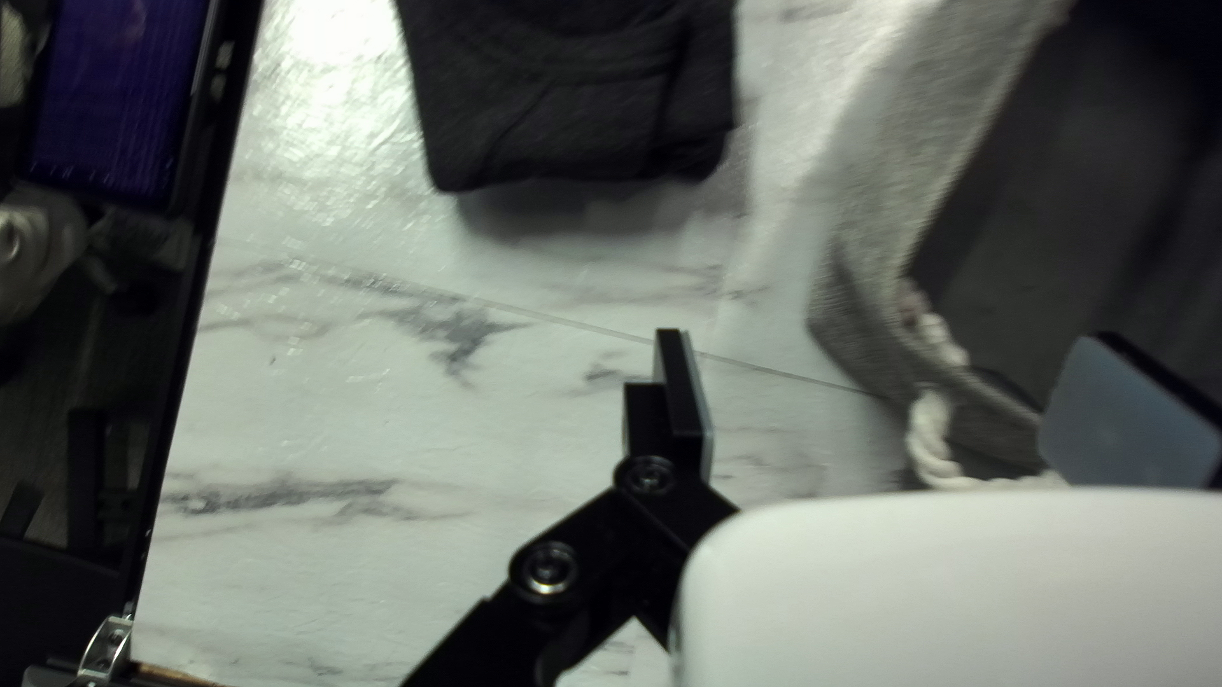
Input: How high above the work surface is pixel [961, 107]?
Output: 9.6 centimetres.
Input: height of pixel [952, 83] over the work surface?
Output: 8.3 centimetres.
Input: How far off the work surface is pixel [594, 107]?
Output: 7.1 centimetres.
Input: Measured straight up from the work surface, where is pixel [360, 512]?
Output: 0.0 centimetres.
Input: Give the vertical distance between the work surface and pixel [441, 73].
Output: 5.3 centimetres.
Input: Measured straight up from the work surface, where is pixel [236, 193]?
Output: 0.0 centimetres.
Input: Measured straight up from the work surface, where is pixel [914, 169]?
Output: 9.0 centimetres.
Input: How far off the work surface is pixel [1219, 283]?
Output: 2.3 centimetres.
